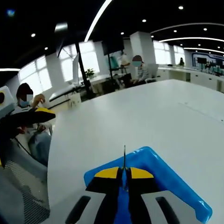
(1) Need to know if the container at pixel [173, 185] is further from the camera than the surface at [56, 71]. (Y/N)
Solution: N
(2) What's the straight distance from the surface at [119, 85] over to the surface at [75, 154] in meters?
Solution: 2.17 m
(3) The surface at [142, 58] and the surface at [75, 154]: which of them is farther from the lens?
Solution: The surface at [142, 58]
(4) What depth does the camera see the surface at [63, 65] at in meters?
Solution: 3.29 m
(5) As seen in the photo, which lies farther from the camera: the surface at [148, 163] or the surface at [172, 56]?
Solution: The surface at [172, 56]
(6) How far is the surface at [119, 85] from where the picture was taken in meters?
Solution: 2.26 m
